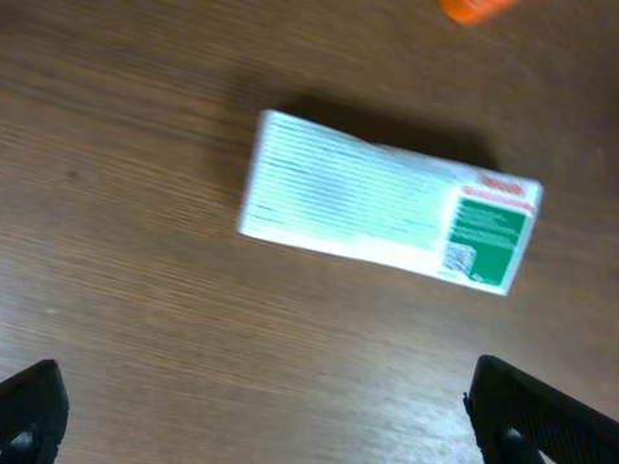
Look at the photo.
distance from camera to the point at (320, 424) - 22.2cm
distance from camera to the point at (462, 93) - 20.3cm
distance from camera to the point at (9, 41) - 16.7cm
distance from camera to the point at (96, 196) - 18.3cm
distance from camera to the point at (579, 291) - 23.3cm
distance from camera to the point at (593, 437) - 6.4cm
